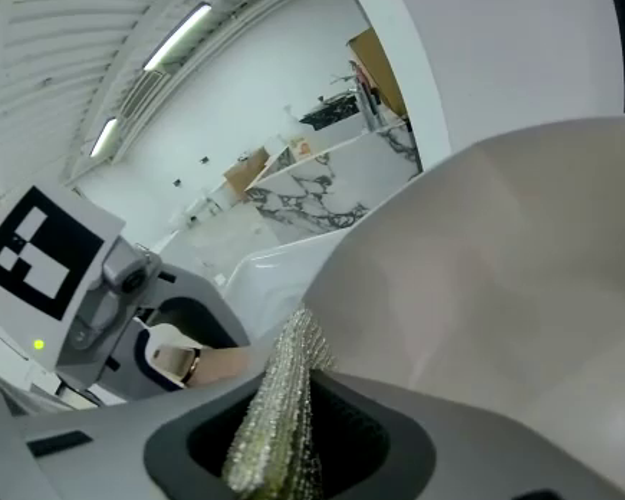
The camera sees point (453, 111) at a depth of 6.5in.
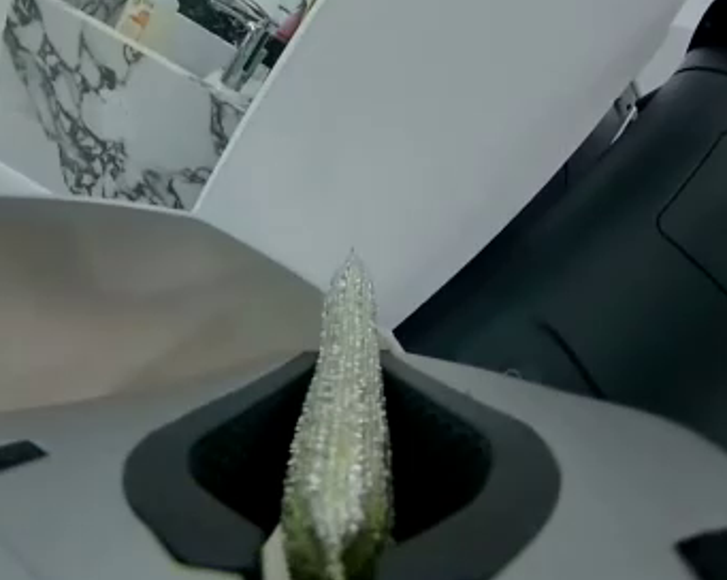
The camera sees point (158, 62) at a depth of 13.6in.
